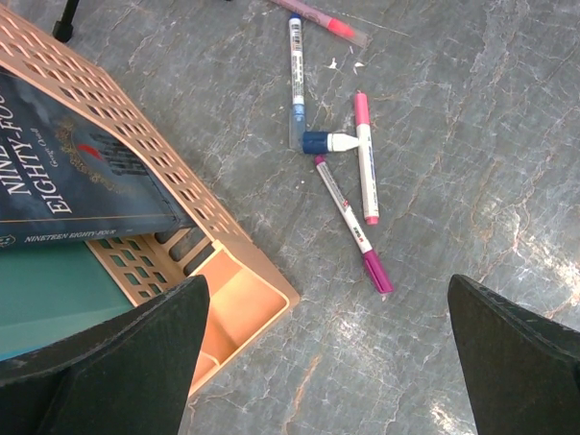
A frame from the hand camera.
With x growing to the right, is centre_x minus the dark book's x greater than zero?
yes
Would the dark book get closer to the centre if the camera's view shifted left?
yes
